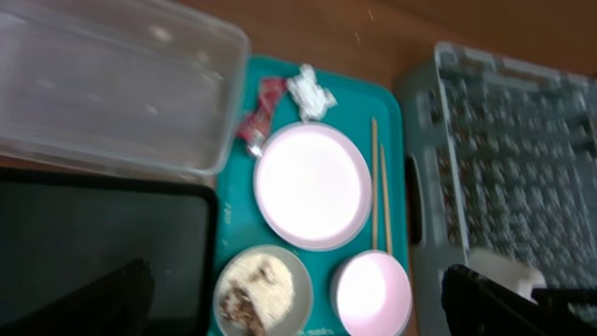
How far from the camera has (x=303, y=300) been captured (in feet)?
1.295

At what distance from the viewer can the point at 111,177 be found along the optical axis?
349 mm

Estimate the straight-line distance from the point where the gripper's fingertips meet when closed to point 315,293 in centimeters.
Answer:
36.2

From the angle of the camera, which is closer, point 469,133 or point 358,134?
point 358,134

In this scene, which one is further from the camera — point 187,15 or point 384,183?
point 384,183

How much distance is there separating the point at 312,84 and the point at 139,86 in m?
0.243

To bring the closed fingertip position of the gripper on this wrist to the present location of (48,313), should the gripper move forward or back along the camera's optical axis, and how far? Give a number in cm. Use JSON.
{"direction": "back", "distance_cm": 3.5}

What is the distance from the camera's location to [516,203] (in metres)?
0.582

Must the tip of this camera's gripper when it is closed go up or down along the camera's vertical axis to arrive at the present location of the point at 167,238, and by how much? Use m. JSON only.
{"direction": "down", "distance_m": 0.052}

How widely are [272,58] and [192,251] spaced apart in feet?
1.039

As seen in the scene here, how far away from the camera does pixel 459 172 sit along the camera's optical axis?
1.812 feet

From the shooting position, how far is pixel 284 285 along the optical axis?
0.400m

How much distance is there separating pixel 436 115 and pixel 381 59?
0.170 meters

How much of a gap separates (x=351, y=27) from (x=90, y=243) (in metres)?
0.534

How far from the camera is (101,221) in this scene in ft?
1.152

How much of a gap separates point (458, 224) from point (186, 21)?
1.463 ft

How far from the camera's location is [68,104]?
365 mm

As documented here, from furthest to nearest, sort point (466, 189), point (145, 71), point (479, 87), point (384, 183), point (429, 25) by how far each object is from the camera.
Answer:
1. point (429, 25)
2. point (479, 87)
3. point (466, 189)
4. point (384, 183)
5. point (145, 71)

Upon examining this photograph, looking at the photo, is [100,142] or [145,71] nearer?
[100,142]

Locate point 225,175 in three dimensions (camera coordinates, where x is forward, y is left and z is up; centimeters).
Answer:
(41.7, 10.2, -0.8)

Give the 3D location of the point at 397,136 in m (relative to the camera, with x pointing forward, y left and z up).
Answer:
(0.534, -0.173, 0.057)

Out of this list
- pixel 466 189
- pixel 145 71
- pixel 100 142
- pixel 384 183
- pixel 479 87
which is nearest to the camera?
pixel 100 142

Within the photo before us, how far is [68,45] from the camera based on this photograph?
37.8 cm

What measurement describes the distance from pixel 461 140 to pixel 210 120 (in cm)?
45.2

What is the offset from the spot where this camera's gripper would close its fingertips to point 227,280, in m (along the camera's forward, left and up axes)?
(0.280, 0.089, -0.104)

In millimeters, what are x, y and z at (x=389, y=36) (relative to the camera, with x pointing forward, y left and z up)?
(599, -178, 263)

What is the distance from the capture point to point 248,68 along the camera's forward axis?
1.513 ft
